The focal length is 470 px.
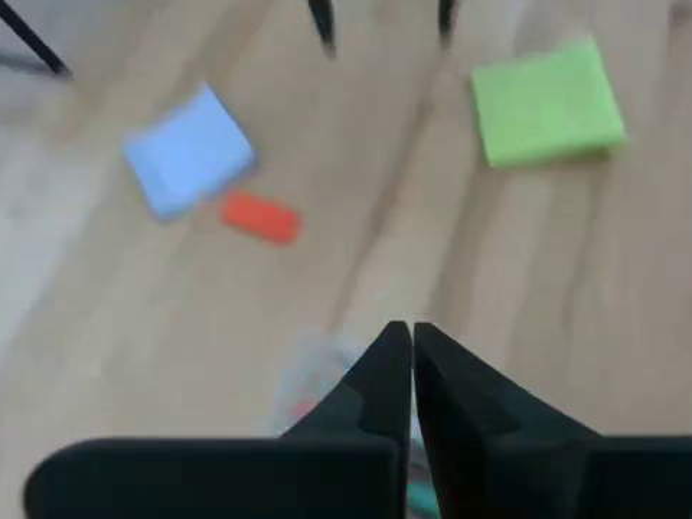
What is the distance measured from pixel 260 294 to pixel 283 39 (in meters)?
0.206

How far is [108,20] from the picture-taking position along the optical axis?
0.407 metres

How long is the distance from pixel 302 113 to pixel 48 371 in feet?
0.737

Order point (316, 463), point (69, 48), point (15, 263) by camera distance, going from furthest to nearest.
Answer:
point (69, 48) → point (15, 263) → point (316, 463)

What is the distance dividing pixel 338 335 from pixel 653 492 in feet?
0.731

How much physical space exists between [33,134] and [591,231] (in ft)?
1.304

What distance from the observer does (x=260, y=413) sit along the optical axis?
24.5 centimetres

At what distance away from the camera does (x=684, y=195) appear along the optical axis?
0.818ft

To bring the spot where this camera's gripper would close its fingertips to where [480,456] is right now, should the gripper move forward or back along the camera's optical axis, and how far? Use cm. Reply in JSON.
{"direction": "back", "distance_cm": 5.0}

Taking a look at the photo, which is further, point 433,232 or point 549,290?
point 433,232

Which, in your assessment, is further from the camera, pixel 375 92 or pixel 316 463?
pixel 375 92

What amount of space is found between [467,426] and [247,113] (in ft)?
1.020

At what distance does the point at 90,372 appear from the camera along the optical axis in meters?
0.273

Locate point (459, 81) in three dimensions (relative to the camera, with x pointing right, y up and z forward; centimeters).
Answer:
(7.7, 12.0, 31.1)

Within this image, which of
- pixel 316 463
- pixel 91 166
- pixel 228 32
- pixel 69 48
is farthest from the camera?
pixel 69 48

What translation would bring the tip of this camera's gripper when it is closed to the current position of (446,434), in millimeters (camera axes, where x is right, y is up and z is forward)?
(1, -9, -33)

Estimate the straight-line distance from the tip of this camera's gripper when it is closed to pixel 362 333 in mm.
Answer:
145

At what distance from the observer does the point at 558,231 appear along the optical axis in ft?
0.836

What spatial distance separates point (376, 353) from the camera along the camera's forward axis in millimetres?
87

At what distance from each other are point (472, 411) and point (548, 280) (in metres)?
0.203

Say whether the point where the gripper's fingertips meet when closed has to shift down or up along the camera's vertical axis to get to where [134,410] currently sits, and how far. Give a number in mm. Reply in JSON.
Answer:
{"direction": "down", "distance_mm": 62}

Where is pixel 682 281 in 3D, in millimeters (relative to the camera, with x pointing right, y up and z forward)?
(175, -12, 231)

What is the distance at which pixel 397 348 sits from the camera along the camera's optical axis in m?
0.089

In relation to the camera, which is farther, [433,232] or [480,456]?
[433,232]

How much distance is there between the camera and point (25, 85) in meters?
0.391

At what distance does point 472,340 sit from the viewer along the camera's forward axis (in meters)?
0.240

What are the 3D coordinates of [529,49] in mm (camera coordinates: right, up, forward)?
(125, 143, 311)
